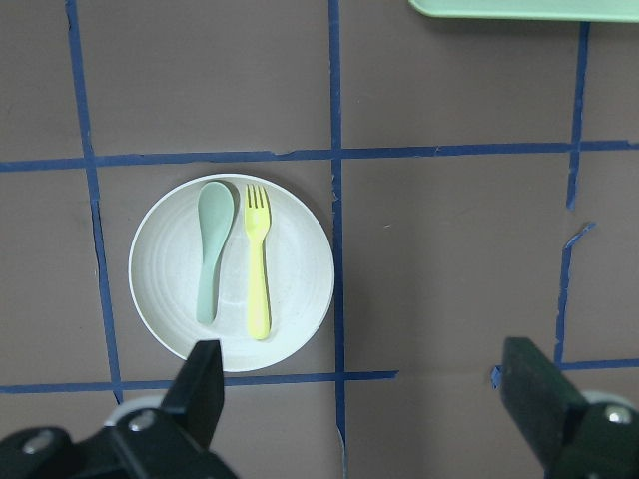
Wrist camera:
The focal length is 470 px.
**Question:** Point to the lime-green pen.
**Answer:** I can't find the lime-green pen in this picture.

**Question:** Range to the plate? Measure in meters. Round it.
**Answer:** 0.48 metres.

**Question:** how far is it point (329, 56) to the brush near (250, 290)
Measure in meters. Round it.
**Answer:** No brush in view, so I can't say.

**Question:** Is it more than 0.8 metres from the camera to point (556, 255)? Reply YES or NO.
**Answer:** NO.

